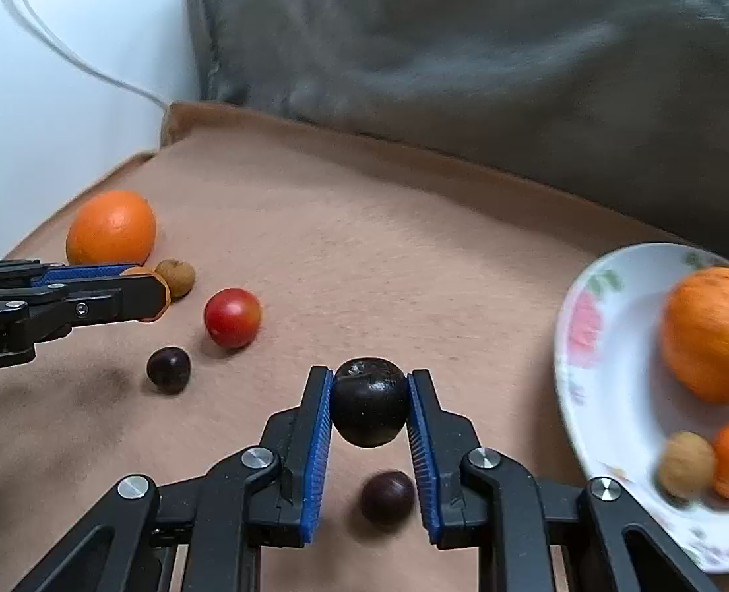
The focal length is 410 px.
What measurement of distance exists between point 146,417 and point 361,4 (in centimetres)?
29.0

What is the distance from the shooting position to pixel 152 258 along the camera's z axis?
269 mm

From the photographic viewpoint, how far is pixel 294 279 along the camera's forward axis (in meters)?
0.24

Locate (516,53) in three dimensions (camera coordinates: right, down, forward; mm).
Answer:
(88, -138, 191)

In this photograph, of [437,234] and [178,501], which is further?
[437,234]

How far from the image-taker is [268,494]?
0.07 meters

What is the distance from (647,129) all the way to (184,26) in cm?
43.8

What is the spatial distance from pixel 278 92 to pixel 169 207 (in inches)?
5.94

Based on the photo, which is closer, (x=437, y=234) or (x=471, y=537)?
(x=471, y=537)

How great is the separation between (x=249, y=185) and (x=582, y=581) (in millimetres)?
323

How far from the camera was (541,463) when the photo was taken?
15.3 cm

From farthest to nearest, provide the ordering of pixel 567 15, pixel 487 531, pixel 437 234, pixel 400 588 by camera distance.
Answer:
pixel 437 234
pixel 567 15
pixel 400 588
pixel 487 531

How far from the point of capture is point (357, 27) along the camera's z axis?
24.0 centimetres

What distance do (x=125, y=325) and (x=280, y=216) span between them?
13.1 cm

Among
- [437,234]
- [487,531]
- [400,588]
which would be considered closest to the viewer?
[487,531]

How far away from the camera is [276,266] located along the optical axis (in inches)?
9.81

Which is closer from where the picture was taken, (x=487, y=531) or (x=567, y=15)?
(x=487, y=531)

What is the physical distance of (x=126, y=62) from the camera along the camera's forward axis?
0.31 m

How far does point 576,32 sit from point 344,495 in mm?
254

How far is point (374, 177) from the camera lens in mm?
295

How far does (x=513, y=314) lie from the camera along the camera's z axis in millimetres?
206

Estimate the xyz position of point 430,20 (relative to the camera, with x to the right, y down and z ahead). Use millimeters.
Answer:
(42, -172, 210)

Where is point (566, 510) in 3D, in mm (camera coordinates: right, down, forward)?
(40, 43, 66)
